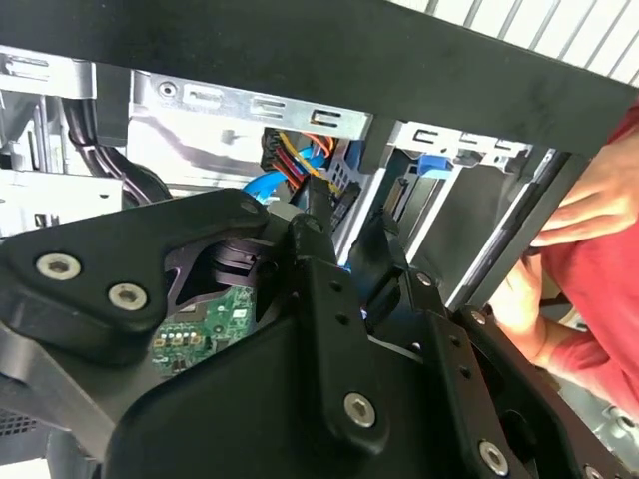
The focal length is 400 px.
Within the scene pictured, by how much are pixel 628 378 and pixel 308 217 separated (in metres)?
0.72

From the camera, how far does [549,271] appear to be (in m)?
0.72

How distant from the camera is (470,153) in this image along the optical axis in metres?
0.20

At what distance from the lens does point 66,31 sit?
103 millimetres

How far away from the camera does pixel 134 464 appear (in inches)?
1.97

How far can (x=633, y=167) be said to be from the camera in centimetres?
42.4

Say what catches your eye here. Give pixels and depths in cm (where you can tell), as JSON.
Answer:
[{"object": "blue cable", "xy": [270, 185]}, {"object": "red sleeve", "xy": [609, 299], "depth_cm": 60.8}]

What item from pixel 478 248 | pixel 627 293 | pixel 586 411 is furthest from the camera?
pixel 586 411

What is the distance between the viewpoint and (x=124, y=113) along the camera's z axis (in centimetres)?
12.3

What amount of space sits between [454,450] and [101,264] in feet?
0.23

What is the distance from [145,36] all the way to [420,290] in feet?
0.35

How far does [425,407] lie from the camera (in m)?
0.08

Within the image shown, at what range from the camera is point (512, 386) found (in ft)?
0.32

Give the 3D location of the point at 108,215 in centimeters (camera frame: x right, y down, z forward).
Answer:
(-4.3, -0.5, 8.2)

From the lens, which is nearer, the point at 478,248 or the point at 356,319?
the point at 356,319

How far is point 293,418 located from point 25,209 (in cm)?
12.9

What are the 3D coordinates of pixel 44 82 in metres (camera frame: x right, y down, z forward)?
(-0.077, -0.044, 0.110)

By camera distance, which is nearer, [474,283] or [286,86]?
[286,86]
